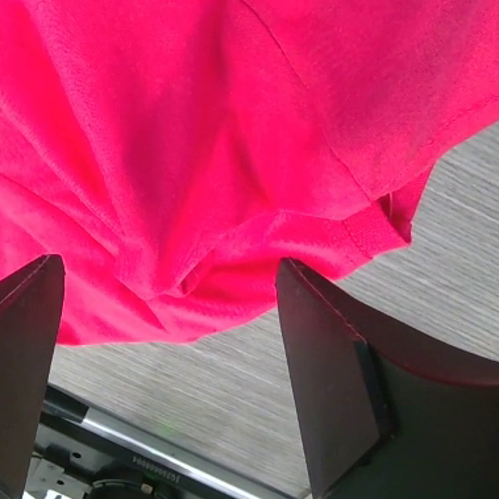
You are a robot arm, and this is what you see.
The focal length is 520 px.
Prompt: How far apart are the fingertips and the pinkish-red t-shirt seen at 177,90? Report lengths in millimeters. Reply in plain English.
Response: Straight-line range from the fingertips to the pinkish-red t-shirt seen at 177,90: 69mm.

